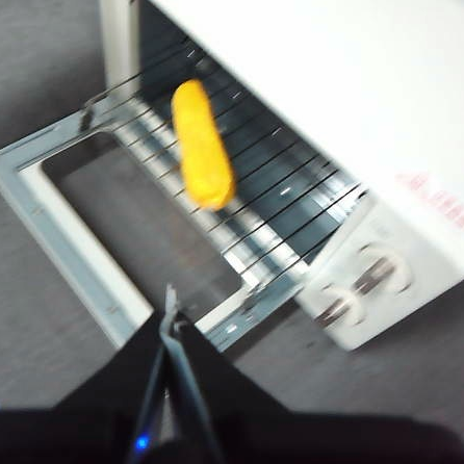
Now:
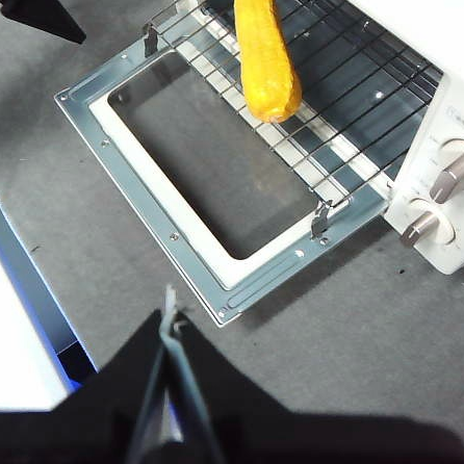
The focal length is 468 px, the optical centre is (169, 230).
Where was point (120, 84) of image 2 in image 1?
[53, 154]
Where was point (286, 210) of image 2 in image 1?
[210, 286]
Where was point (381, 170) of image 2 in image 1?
[300, 258]
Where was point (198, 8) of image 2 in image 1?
[134, 97]
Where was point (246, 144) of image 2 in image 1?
[172, 221]
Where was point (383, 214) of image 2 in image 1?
[296, 295]
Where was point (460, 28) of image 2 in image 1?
[384, 161]
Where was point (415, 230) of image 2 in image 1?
[332, 314]
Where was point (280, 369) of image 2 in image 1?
hidden
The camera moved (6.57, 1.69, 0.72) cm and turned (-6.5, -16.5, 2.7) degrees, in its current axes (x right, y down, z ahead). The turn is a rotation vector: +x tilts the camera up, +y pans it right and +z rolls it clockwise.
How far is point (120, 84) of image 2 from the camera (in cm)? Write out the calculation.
In image 1: (53, 154)
Lens distortion: small
Without the rotation = (53, 154) rotated by (6.5, 16.5, -2.7) degrees = (184, 103)
Parallax in x = 184 - 120 = 64 px
Pixels from centre = 184 - 169 = 15 px
Depth = (focal length * move right - pixels from centre * move ahead) / parallax = (468 * 6.57 - 15 * 0.72) / 64 = (3074.76 - 10.8) / 64 = 3063.96 / 64 = 47.9 cm
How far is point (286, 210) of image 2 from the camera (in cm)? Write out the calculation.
In image 1: (210, 286)
Lens distortion: small
Without the rotation = (210, 286) rotated by (6.5, 16.5, -2.7) degrees = (354, 229)
Parallax in x = 354 - 286 = 68 px
Pixels from centre = 354 - 169 = 185 px
Depth = (focal length * move right - pixels from centre * move ahead) / parallax = (468 * 6.57 - 185 * 0.72) / 68 = (3074.76 - 133.2) / 68 = 2941.56 / 68 = 43.3 cm
